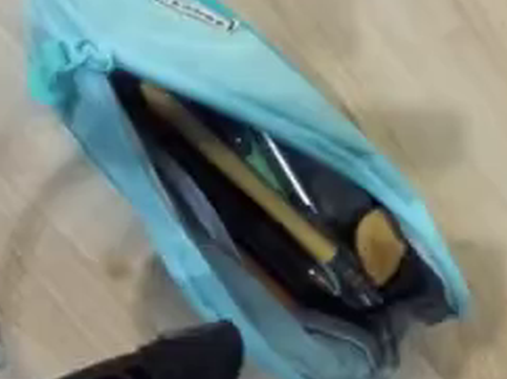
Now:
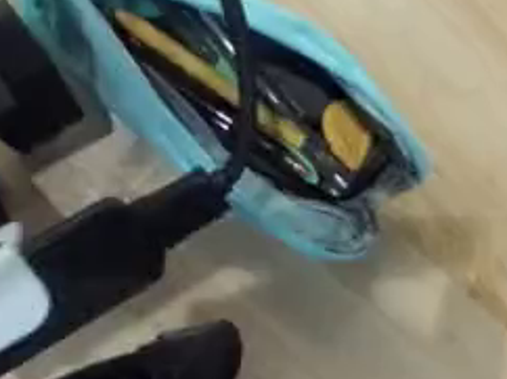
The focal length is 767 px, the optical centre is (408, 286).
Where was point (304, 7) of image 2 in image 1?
[355, 87]
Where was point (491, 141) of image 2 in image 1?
out of view
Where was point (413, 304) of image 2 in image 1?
out of view
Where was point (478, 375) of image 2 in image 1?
out of view
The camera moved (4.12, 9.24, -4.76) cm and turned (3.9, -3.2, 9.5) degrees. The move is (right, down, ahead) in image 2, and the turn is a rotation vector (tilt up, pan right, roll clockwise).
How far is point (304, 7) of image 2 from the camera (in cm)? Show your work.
Match in image 1: (355, 87)
Lens distortion: small
Without the rotation = (355, 87) rotated by (-3.9, 3.2, -9.5) degrees = (371, 150)
Parallax in y = 150 − 7 = 143 px
Pixels from centre = 150 − 286 = -136 px
Depth = (focal length × move down − pixels from centre × move ahead) / parallax = (767 × 9.24 − (-136) × (-4.76)) / 143 = (7087.08 − 647.36) / 143 = 6439.72 / 143 = 45.0 cm
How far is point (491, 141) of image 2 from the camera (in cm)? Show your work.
Match in image 1: out of view, so can't triangulate
Depth by eye ≈ 48.5 cm
